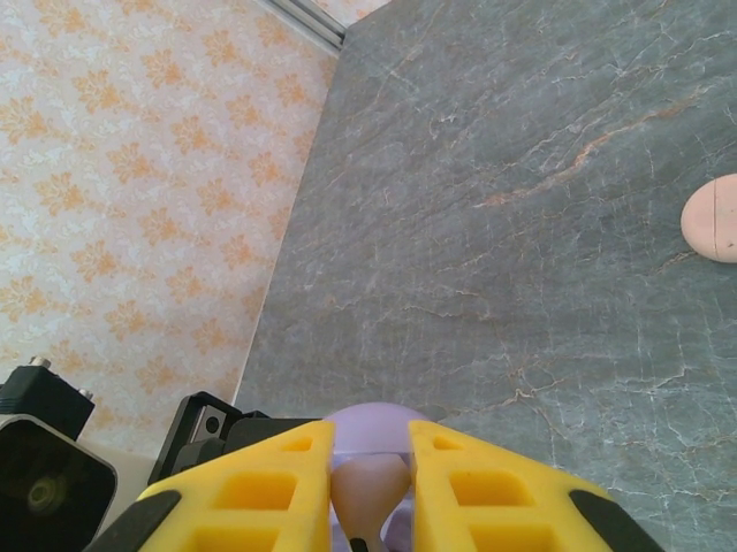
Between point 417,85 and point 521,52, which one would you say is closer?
point 521,52

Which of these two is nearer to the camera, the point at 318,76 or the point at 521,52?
the point at 521,52

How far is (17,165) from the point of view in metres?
0.548

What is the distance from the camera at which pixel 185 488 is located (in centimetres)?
6.4

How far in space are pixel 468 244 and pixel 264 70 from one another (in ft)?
1.674

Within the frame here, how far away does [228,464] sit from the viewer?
0.233 ft

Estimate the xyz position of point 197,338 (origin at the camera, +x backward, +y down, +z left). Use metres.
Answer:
(-0.703, 0.104, 0.275)

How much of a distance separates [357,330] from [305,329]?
0.106 m

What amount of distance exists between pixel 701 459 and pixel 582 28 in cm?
32.8

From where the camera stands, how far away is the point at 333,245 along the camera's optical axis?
1.866ft

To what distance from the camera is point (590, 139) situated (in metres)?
0.335

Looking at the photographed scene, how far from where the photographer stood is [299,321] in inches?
22.87

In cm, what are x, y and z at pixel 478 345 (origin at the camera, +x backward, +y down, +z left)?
(-36.1, 5.9, -8.4)

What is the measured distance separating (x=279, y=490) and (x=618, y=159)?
0.327 metres

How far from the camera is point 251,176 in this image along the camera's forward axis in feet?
2.386

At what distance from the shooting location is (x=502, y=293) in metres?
0.357

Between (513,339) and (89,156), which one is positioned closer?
(513,339)
